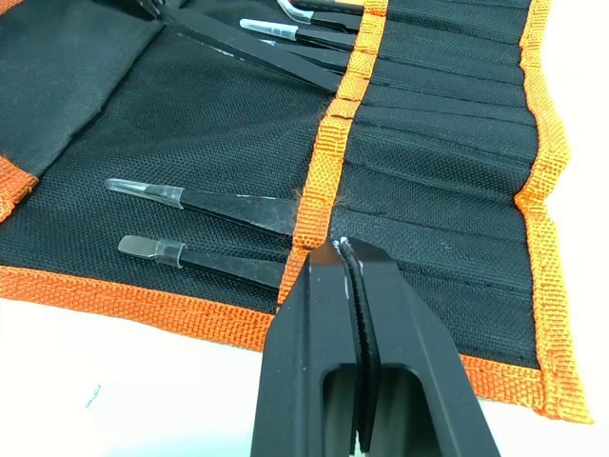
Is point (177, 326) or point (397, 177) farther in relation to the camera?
point (397, 177)

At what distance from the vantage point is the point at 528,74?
0.485 feet

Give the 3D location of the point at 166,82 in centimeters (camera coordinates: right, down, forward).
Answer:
(-5.3, -5.5, 14.2)

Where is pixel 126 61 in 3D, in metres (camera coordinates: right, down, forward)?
(-0.069, -0.064, 0.144)

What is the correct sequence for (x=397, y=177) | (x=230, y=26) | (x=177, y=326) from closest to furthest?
(x=177, y=326), (x=397, y=177), (x=230, y=26)

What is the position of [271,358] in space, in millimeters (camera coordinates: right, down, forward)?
(-5, 22, 60)

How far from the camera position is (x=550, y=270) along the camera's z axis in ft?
0.353

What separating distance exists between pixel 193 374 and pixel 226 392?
0.40 inches

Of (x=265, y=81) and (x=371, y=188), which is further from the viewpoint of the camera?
(x=265, y=81)

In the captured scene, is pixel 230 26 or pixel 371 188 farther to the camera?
pixel 230 26

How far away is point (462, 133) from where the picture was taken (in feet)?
0.400

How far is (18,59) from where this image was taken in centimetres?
13.8

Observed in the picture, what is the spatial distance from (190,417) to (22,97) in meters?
0.124

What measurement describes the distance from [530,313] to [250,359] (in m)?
0.078

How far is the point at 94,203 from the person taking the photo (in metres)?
0.113

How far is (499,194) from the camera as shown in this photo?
120 mm

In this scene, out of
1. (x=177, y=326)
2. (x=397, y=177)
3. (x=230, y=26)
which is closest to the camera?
(x=177, y=326)

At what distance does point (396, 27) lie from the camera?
0.159 metres

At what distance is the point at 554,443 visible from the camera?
0.089 m

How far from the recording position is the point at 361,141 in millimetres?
119

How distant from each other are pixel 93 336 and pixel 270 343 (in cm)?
6.6

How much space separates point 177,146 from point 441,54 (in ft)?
0.372
